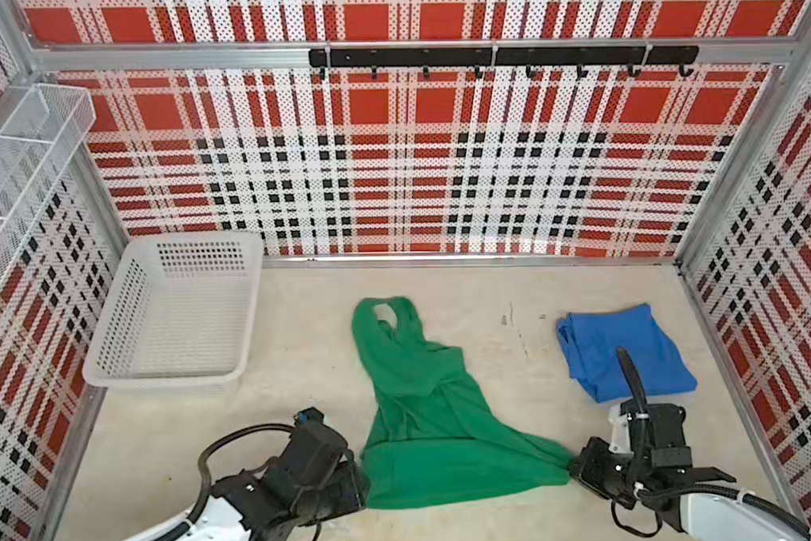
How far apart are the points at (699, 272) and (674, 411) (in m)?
0.644
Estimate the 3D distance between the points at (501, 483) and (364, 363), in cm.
32.0
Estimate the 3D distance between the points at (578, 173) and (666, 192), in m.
0.184
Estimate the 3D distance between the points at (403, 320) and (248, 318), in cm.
29.1
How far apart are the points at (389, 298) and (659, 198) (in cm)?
57.5
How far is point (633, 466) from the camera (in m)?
0.758
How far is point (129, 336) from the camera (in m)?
1.071
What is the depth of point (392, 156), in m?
1.100
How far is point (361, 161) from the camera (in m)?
1.105
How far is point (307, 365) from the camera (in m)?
1.071
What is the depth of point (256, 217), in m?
1.211
